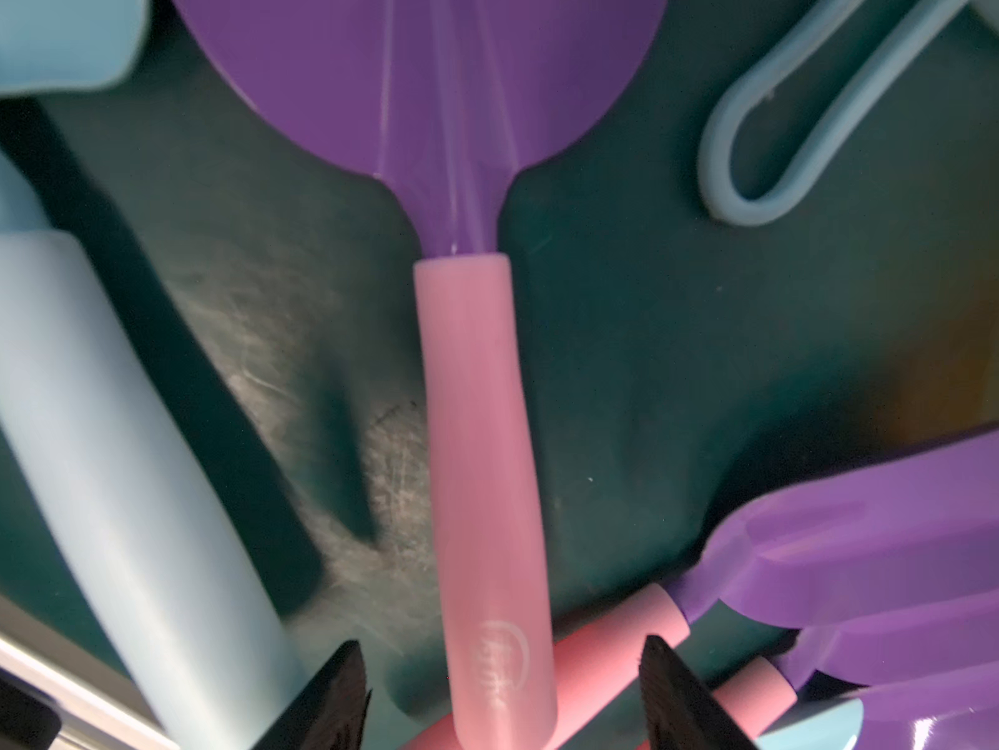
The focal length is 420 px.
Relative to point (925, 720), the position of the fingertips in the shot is higher.
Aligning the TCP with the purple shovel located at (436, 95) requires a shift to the left.
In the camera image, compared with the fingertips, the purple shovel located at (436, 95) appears higher.
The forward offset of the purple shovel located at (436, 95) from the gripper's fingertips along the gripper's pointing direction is 16 mm.
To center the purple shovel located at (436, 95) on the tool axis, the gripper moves 11 mm to the left and 98 mm up.
